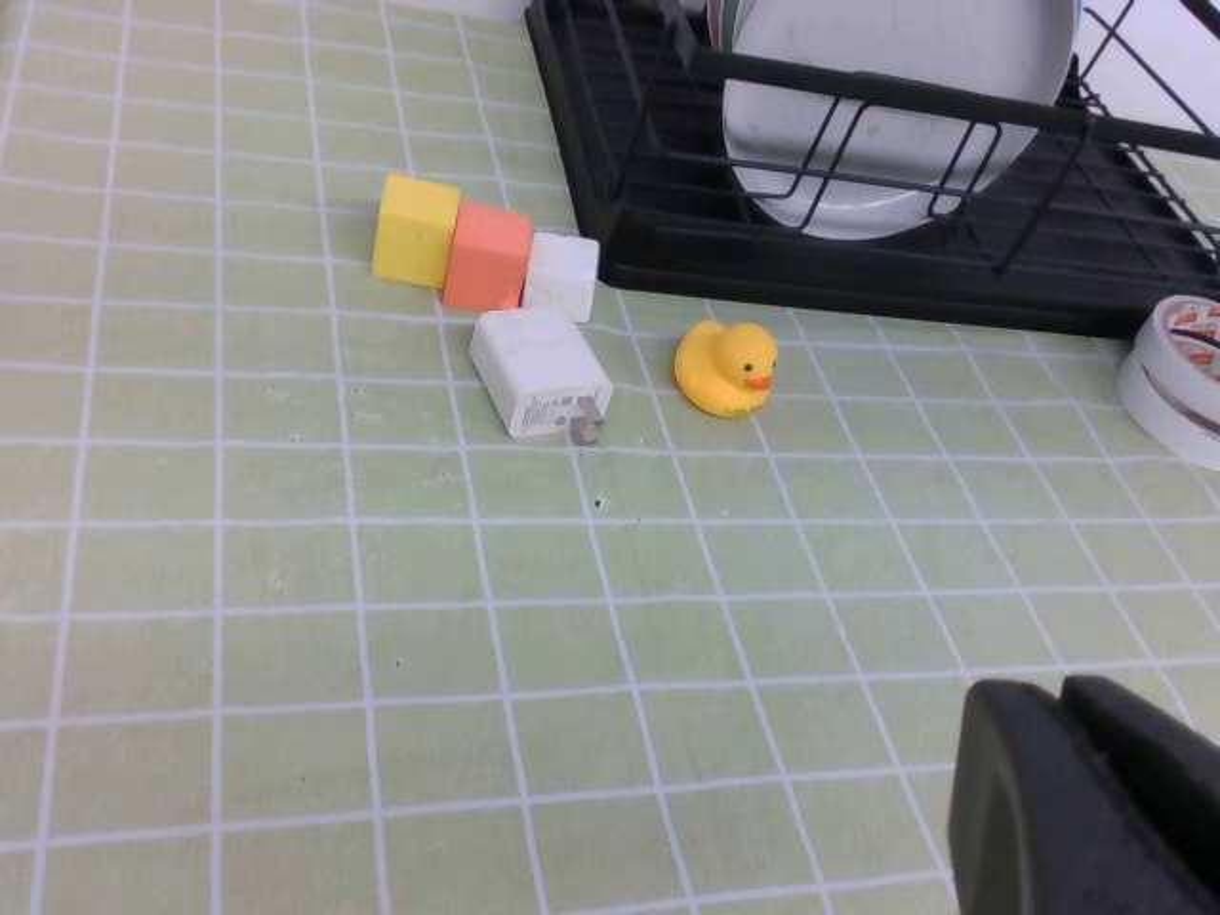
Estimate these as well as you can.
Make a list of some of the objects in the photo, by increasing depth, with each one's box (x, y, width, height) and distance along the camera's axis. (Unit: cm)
1. white box: [471, 309, 143, 133], 48.5 cm
2. yellow block: [372, 175, 89, 115], 52.3 cm
3. yellow rubber duck: [675, 320, 103, 97], 52.4 cm
4. orange block: [442, 202, 92, 111], 52.4 cm
5. white cube: [522, 233, 78, 89], 53.7 cm
6. white tape roll: [1117, 351, 103, 120], 60.9 cm
7. white tape roll: [1136, 295, 84, 128], 61.7 cm
8. white plate: [724, 0, 353, 240], 63.8 cm
9. black dish rack: [526, 0, 694, 336], 71.6 cm

